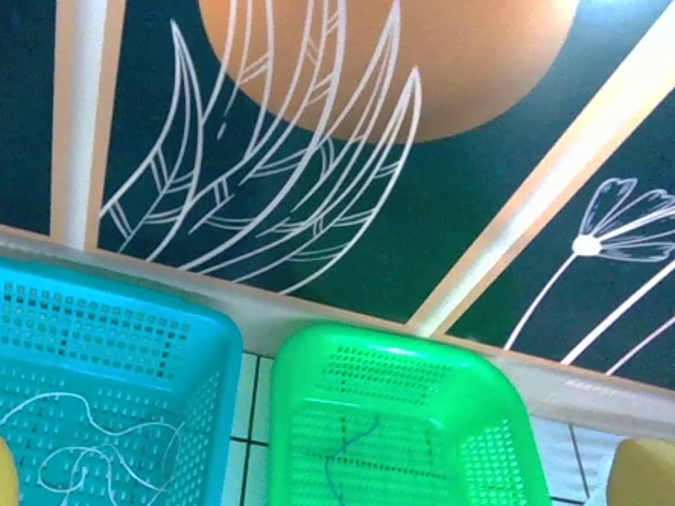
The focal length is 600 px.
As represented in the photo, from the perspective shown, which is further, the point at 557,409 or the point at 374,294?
the point at 557,409

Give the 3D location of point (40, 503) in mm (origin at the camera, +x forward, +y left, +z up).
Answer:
(487, 248, -210)

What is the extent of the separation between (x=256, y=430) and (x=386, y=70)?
0.381 m

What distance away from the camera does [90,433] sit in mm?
536

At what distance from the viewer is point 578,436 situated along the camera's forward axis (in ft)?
2.463

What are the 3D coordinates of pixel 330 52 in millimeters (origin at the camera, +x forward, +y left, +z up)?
(386, 5, 129)

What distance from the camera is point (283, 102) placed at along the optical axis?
0.415 metres

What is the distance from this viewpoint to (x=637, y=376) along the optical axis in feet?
2.218

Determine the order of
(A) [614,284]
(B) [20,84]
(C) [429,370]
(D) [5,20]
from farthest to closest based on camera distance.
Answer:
(C) [429,370] > (A) [614,284] > (B) [20,84] > (D) [5,20]

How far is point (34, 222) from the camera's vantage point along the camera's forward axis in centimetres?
50.9

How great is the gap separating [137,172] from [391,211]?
0.205 m

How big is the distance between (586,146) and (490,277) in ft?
0.511

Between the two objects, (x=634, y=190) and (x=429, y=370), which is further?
(x=429, y=370)

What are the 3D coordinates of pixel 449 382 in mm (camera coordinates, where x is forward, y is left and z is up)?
(648, -118, -137)

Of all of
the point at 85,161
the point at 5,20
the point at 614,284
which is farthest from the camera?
the point at 614,284

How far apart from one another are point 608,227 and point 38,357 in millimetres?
521

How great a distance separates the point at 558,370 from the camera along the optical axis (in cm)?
67.1

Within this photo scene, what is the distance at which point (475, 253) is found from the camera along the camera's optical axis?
0.530 m

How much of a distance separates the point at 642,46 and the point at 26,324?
534mm

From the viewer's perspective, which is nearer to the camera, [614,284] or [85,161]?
[85,161]

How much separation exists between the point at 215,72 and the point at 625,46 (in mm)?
262

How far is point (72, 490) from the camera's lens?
0.500 metres

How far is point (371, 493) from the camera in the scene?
60.3 cm
